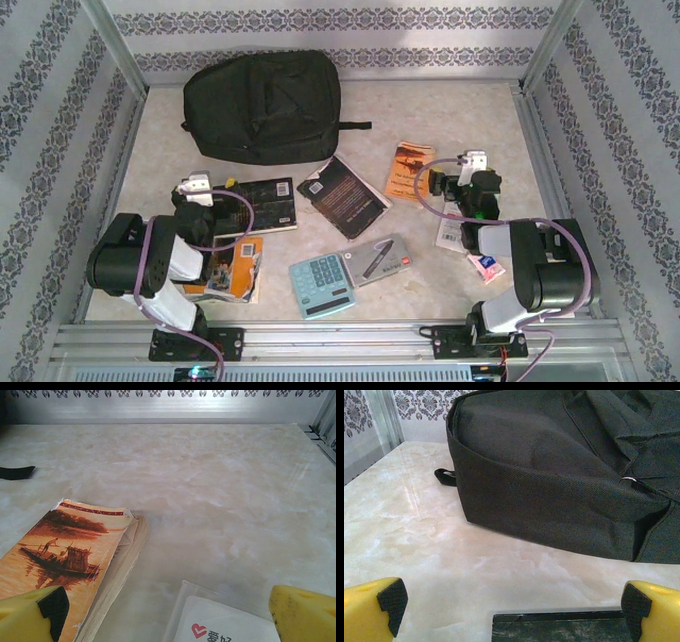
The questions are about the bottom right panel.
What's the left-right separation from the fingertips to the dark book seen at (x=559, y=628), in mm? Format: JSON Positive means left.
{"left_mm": -33}
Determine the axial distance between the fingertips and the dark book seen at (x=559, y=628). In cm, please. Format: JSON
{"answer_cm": 3.1}
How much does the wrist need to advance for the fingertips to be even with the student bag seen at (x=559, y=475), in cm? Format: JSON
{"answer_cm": 8.9}
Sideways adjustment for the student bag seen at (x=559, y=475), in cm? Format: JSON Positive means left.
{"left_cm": -3.5}
